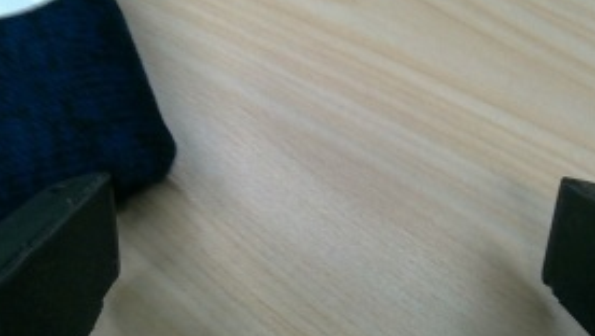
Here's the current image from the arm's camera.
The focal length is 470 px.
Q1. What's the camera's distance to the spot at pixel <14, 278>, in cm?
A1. It's roughly 5.5 cm from the lens.

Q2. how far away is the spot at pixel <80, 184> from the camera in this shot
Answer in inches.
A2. Somewhere near 3.0 in.

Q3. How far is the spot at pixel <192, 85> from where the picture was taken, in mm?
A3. It's roughly 128 mm from the lens.

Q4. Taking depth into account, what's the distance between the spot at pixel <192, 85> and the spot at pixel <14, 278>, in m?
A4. Around 0.081 m.

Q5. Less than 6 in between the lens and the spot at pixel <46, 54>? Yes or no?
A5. yes

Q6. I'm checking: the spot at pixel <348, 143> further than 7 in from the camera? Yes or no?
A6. no

